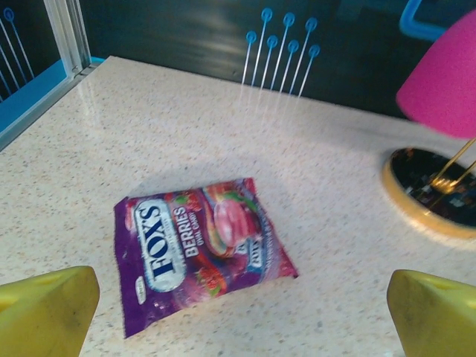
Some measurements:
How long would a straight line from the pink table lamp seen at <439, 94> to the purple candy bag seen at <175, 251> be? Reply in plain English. Close to 268 millimetres.
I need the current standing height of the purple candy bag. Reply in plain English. Its top is 34 millimetres up.
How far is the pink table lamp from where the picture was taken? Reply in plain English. Looks like 244 millimetres.
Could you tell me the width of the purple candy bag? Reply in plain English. Best guess: 154 millimetres.
